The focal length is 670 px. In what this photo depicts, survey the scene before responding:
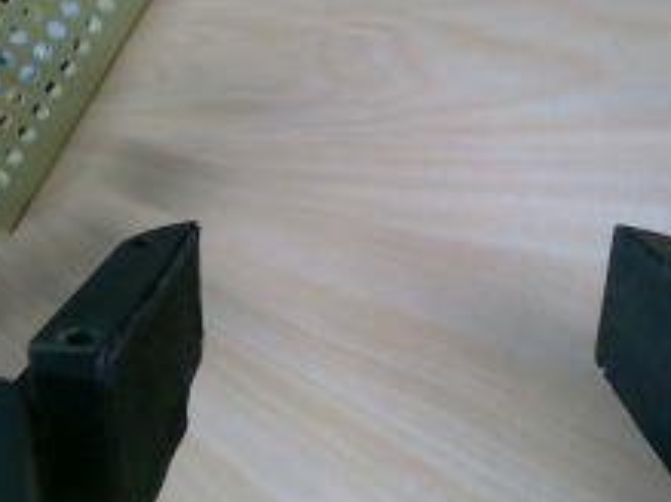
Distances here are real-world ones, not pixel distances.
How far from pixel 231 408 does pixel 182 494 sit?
29 mm

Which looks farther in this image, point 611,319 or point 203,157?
point 203,157

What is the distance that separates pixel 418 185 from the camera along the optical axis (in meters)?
0.190

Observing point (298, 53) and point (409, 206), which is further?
point (298, 53)

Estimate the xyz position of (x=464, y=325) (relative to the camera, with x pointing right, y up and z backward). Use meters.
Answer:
(0.031, -0.018, -0.162)

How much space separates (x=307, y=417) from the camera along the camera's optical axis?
18.3 cm

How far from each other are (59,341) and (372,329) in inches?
4.94

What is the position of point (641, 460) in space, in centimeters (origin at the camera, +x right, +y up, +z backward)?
(5.7, -3.9, -12.5)

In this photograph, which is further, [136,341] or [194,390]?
[194,390]

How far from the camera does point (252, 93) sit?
10.79 inches

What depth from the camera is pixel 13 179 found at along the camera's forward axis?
15.01 inches

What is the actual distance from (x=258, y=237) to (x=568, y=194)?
11.0 cm

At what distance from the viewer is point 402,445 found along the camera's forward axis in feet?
0.525

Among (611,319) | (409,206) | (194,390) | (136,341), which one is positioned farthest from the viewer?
(194,390)

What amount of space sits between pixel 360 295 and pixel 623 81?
88 mm

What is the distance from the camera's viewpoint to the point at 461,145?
0.610 feet

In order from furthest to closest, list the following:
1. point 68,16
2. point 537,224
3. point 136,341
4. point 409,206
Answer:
point 68,16 > point 409,206 > point 537,224 > point 136,341

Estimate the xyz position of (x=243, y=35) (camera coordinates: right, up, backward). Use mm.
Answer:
(-42, 99, -301)

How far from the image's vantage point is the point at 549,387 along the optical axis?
0.142m

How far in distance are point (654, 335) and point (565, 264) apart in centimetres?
7.2

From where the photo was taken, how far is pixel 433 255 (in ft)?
0.580

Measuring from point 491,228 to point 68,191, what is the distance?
270mm

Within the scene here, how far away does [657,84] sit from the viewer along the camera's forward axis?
0.152m
